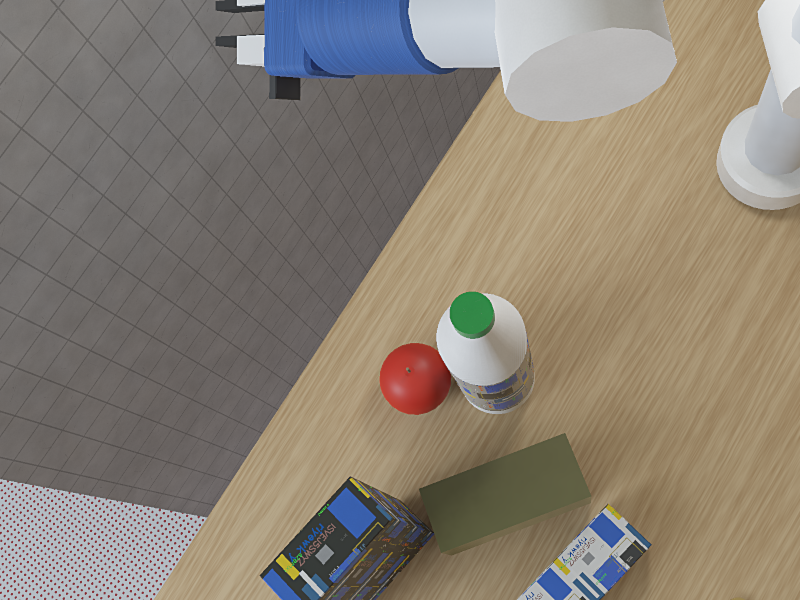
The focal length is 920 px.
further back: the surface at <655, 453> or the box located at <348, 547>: The surface at <655, 453>.
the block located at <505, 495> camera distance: 72 centimetres.
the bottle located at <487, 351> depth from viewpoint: 65 centimetres.
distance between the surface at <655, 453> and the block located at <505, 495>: 14 centimetres.
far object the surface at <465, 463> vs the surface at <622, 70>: The surface at <465, 463>.
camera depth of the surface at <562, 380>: 80 centimetres.
